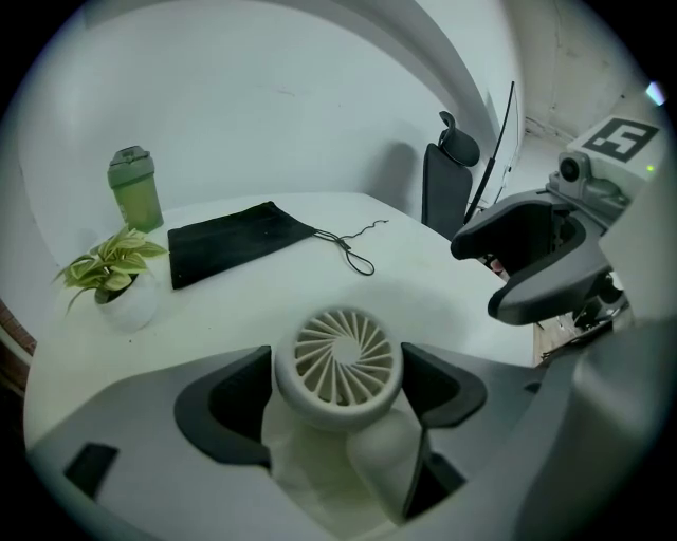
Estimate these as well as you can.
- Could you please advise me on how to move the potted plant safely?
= Hold it gently by the pot and keep it upright, so the leaves aren't crushed and nothing spills.
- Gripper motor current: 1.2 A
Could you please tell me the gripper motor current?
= 1.2 A
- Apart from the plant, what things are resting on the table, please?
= A green bottle and a black drawstring bag.
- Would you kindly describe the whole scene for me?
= A gripper is holding a pale object with a round, fan-like grille over a white table. A green bottle, a potted plant and a black drawstring bag rest on the table. Another robot gripper is on the right, with a black chair in the background.
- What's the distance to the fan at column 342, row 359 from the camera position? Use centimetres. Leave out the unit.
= 8.7
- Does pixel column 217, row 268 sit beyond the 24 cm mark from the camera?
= No
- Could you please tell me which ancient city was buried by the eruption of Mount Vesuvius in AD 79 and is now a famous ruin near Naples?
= Pompeii was buried by that eruption, as was nearby Herculaneum.
